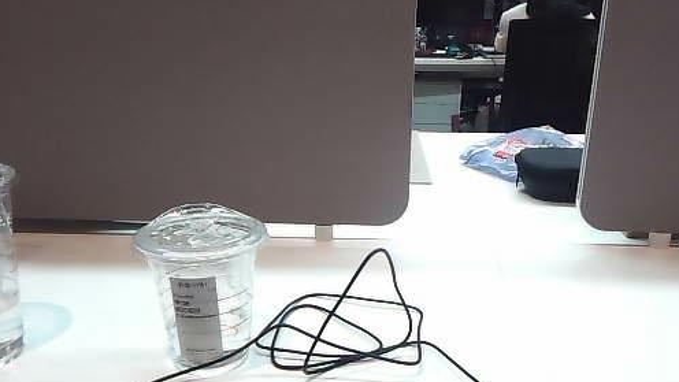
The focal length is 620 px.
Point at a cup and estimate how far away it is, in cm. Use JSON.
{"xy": [200, 245], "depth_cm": 43.8}
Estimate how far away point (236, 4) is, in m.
0.660
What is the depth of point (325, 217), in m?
0.751
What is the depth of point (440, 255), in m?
0.719
